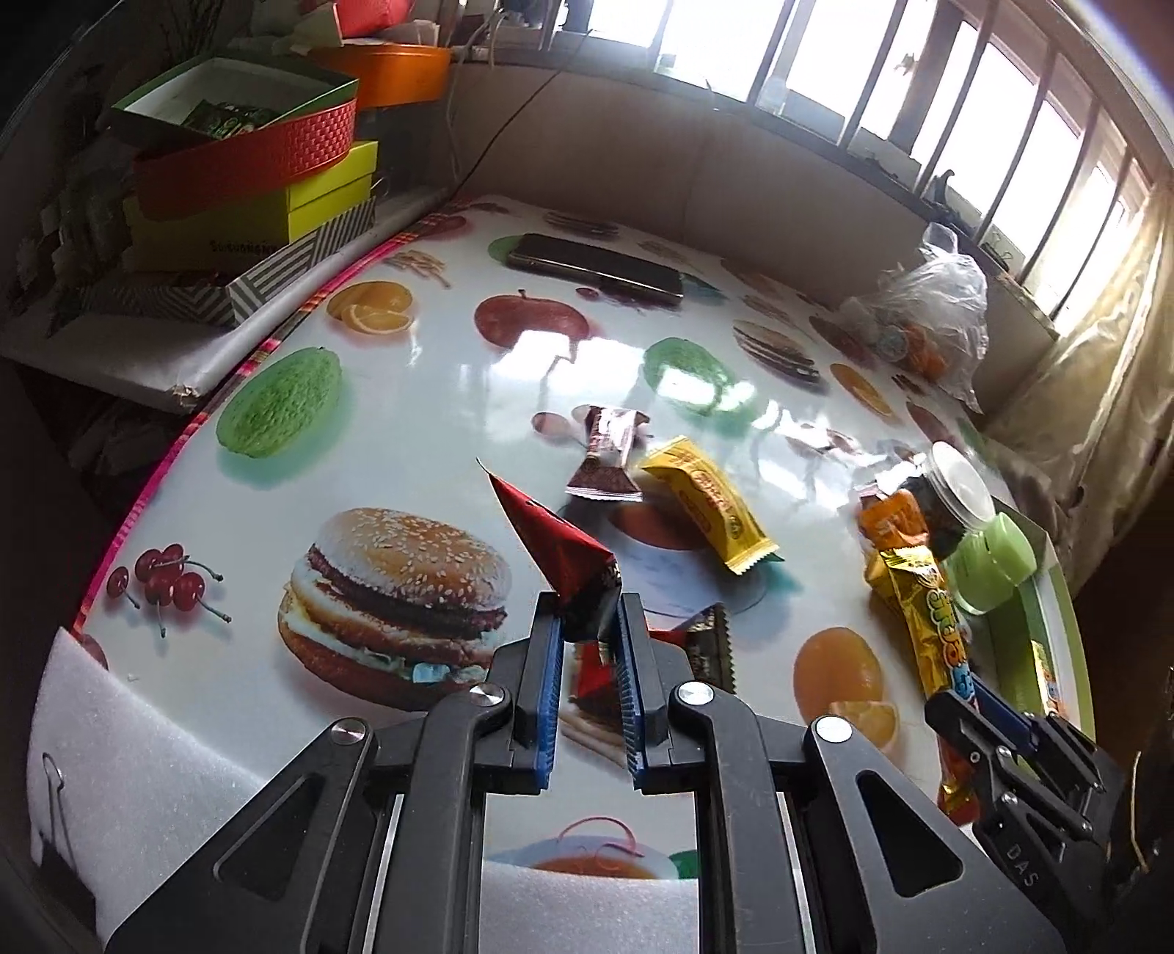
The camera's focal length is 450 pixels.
Where in 3D space is the yellow packet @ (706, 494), relative to the camera? Use the camera axes x right, y up, z backward and give the answer in millimeters. (59, -1, -212)
The camera defines the axes x right, y up, z backward. What's the position of the phone relative to it in millimeters? (31, 199, -374)
